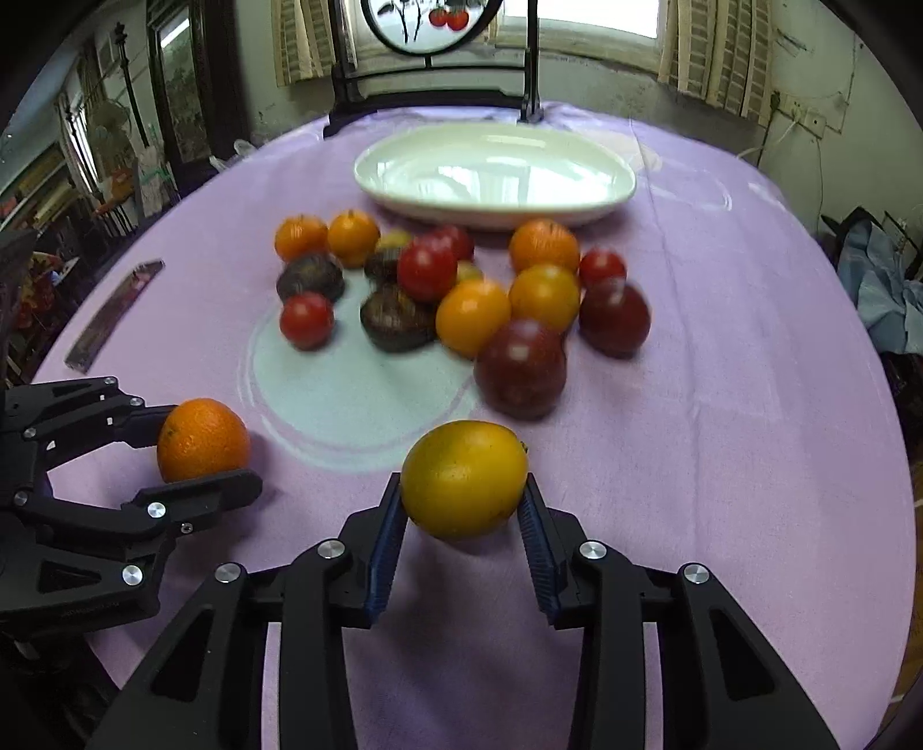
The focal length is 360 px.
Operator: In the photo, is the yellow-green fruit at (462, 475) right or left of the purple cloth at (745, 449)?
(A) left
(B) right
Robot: (A)
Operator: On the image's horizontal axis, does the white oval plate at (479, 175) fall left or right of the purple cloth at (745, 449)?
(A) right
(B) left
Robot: (B)
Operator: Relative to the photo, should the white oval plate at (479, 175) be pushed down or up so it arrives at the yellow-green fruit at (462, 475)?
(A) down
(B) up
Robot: (A)
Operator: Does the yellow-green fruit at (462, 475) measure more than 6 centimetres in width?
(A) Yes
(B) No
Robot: (B)
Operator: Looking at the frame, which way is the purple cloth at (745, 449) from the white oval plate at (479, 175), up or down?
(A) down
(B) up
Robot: (A)
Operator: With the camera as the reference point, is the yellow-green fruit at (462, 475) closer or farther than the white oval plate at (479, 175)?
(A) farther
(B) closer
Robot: (B)
